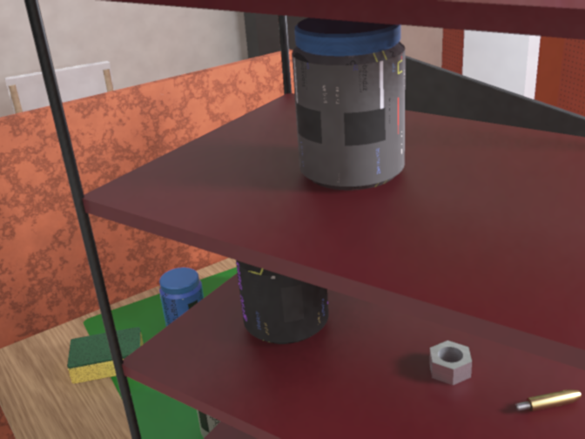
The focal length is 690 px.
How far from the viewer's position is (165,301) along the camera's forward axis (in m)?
1.175

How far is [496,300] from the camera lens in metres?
0.381

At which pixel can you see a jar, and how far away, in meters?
(179, 292), 1.160 meters

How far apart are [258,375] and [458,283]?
0.247m

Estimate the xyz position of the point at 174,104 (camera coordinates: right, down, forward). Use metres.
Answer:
(-0.258, -0.250, 1.511)

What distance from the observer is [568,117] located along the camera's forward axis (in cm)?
72.3

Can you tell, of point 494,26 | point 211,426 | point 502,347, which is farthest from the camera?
point 211,426

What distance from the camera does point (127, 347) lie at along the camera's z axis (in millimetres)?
1130

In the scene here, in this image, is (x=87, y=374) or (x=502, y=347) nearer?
(x=502, y=347)

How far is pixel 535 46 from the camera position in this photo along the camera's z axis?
2052 millimetres

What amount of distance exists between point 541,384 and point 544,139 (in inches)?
8.03

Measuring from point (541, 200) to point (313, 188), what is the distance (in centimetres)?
16.6

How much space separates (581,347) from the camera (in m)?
0.340

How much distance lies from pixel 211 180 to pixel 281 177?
0.185 ft

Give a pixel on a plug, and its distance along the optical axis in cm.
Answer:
(549,400), 52.4 cm

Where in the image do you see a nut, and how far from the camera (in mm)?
(450, 362), 559 mm

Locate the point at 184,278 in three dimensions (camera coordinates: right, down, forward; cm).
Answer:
(-18.5, 10.1, 118.2)

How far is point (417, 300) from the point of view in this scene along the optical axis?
15.26 inches

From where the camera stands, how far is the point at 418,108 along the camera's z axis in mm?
964
